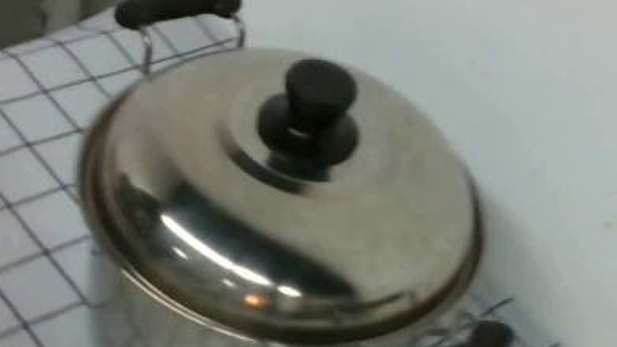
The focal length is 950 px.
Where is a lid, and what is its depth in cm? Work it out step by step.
Position in the image: (270, 187)
Edges: (88, 141), (476, 252)
Span in pixels = √((476 - 88)² + (252 - 141)²) = 404 px
Physical span ≈ 22.1 cm
Distance = focal length × physical span / span in pixels = 950 × 22.1 / 404 = 52.0 cm
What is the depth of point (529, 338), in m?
0.69
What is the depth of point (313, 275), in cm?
46.7
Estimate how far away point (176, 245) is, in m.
0.46
